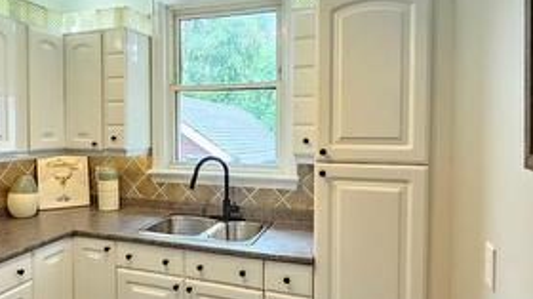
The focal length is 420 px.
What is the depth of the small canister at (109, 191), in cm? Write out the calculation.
Endpoints: (107, 165), (108, 211)
Physical size ≈ 30.5 cm
Apparent size = √((108 − 107)² + (211 − 165)²) = 46 px
Distance from the camera = focal length × physical size / apparent size = 420 × 30.5 / 46 = 278.5 cm
